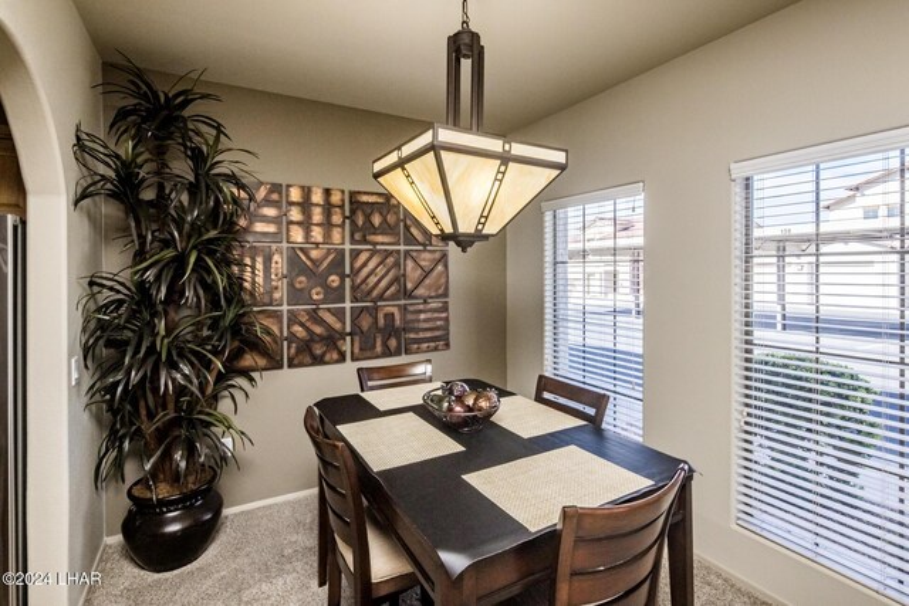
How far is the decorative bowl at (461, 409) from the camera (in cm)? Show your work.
Opposite edges: (422, 396), (496, 413)
Real size ≈ 32.4 cm
Size in the image = sqrt((496 - 422)^2 + (413 - 396)^2) = 76 px
Focal length ≈ 460 px
Depth = focal length * real size / size in the image = 460 * 32.4 / 76 = 196.1 cm
